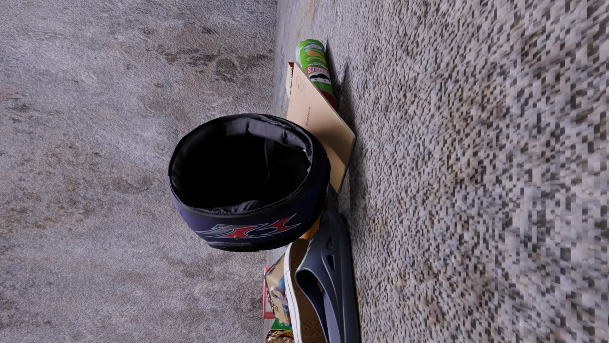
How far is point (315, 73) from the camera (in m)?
0.90
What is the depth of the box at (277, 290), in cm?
99.9
